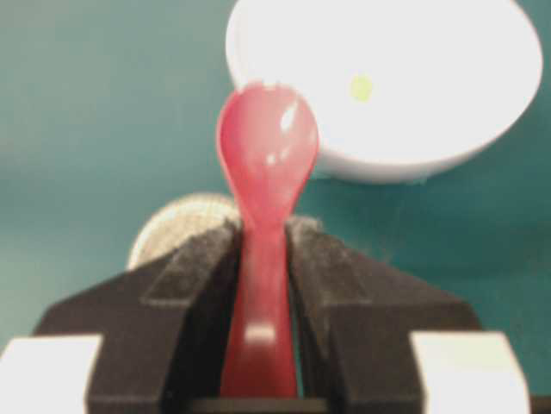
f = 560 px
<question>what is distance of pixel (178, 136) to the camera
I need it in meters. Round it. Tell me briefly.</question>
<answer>Pixel (178, 136) appears at a camera distance of 0.34 m.</answer>
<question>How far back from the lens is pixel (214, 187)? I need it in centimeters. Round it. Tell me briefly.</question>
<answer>Pixel (214, 187) sits 32 cm from the camera.</answer>
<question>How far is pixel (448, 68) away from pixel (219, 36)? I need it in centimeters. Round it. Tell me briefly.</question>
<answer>Taking depth into account, pixel (448, 68) and pixel (219, 36) are 15 cm apart.</answer>
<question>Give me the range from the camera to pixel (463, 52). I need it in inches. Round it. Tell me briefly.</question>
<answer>In this image, the depth of pixel (463, 52) is roughly 13 in.</answer>
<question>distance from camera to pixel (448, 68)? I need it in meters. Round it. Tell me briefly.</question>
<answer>From the lens, pixel (448, 68) is about 0.33 m away.</answer>
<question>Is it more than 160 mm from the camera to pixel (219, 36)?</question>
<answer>Yes.</answer>
